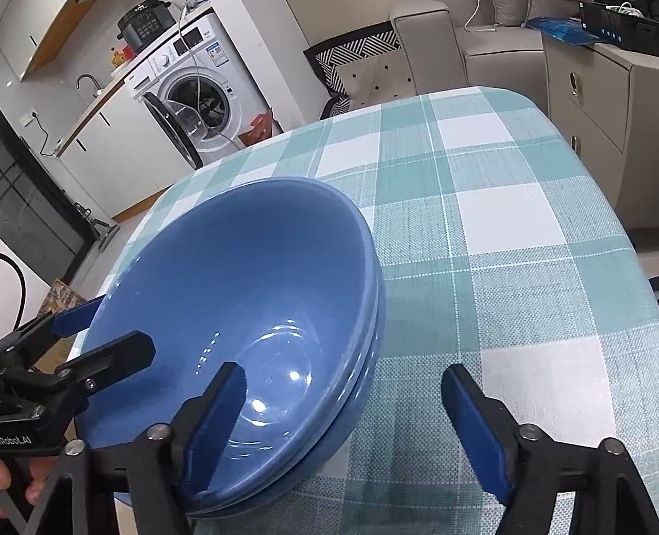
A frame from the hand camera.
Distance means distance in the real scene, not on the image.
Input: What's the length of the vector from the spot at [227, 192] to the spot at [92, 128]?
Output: 219.4 cm
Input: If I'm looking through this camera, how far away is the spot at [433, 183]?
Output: 27.0 cm
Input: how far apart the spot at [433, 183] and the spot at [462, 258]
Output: 9.4 cm
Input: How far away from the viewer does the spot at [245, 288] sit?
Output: 18.9 cm
